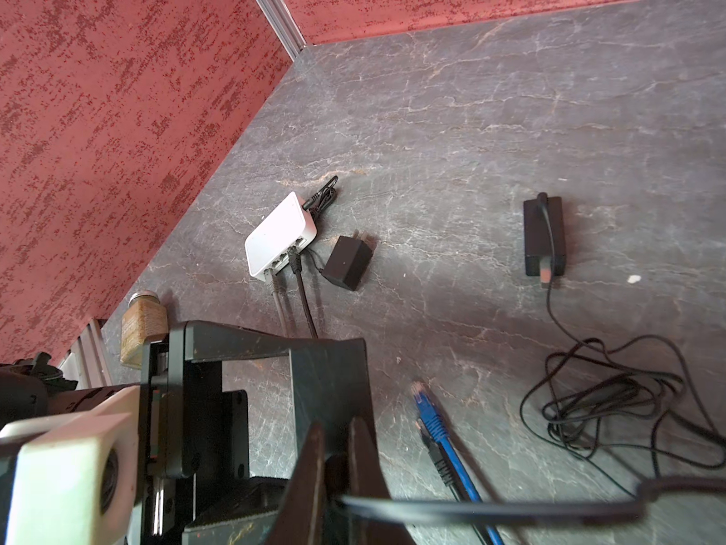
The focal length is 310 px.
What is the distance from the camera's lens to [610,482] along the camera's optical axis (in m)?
0.205

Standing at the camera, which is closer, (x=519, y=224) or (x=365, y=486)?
(x=365, y=486)

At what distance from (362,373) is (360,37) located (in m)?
0.684

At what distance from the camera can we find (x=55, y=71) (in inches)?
17.02

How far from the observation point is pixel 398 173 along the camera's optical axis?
38.4 cm

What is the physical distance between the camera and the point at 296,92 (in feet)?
1.945

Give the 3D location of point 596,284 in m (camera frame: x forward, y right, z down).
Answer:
(0.251, 0.173, 0.008)

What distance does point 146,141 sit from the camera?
55.5cm

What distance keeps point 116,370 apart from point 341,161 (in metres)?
0.488

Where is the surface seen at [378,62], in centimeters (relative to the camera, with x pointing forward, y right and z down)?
(50.5, 2.2, -32.5)

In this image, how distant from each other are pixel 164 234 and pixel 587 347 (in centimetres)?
73.6

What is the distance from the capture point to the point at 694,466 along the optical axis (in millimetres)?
196

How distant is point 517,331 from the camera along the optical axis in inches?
10.19

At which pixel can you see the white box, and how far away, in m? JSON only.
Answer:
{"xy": [277, 234], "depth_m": 0.388}

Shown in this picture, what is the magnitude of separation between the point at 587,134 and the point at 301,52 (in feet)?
1.988

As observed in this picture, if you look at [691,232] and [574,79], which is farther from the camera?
[574,79]

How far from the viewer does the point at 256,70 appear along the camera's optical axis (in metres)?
0.665

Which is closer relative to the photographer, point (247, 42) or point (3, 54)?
point (3, 54)
